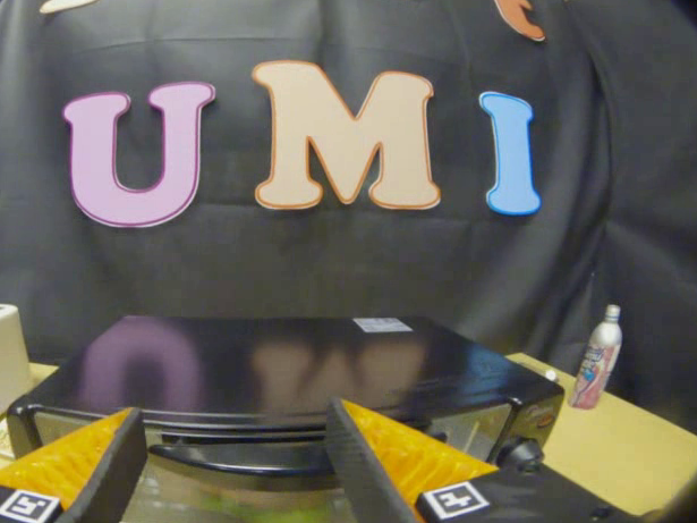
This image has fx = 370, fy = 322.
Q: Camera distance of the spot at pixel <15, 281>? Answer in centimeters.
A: 50.2 centimeters
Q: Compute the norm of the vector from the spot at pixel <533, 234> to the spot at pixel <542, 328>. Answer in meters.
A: 0.250 meters
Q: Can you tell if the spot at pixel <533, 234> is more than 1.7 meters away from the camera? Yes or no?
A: no
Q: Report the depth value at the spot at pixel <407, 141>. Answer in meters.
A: 0.658 meters
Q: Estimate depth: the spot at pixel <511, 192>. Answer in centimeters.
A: 72.8 centimeters
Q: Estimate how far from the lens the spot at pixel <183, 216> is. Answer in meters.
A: 0.576 meters
